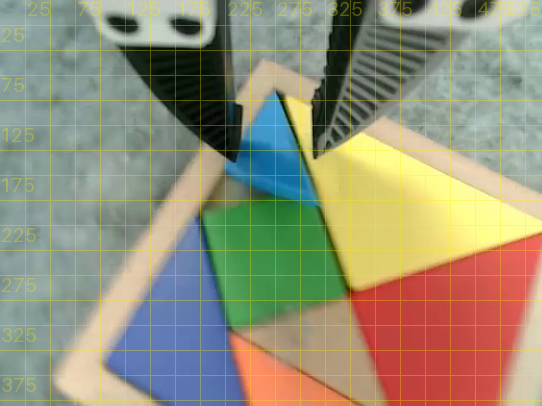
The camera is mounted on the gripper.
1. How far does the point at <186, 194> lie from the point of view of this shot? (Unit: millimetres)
Maybe 131 mm.
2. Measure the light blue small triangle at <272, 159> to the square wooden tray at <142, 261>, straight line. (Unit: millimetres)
They're about 55 mm apart.
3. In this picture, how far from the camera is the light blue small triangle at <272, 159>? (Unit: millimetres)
I'd say 133 mm.
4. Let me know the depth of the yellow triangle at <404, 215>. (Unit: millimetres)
About 130 mm from the camera.
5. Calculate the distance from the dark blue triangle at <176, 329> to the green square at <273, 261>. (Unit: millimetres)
Roughly 36 mm in a straight line.
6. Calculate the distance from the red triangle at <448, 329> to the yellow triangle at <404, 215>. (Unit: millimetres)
Somewhere around 38 mm.
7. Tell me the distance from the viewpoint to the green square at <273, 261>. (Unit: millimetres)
I'd estimate 124 mm.
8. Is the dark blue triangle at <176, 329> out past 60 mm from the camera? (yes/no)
Yes
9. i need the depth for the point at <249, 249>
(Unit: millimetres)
Around 124 mm.
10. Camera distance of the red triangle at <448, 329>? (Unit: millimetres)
Roughly 119 mm from the viewpoint.
